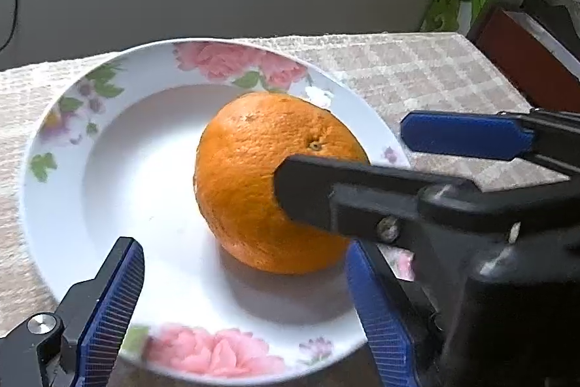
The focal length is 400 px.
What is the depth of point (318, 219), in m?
0.101
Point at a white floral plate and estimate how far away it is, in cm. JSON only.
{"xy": [109, 158], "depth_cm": 18.2}
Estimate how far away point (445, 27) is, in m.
0.791
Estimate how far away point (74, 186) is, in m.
0.161
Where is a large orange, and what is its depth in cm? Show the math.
Pixel: (258, 128)
Endpoints: (254, 267), (297, 97)
Apparent size = √((297 - 254)² + (267 - 97)²) = 175 px
True size ≈ 6.7 cm
Depth = focal length · true size / apparent size = 400 · 6.7 / 175 = 15.3 cm
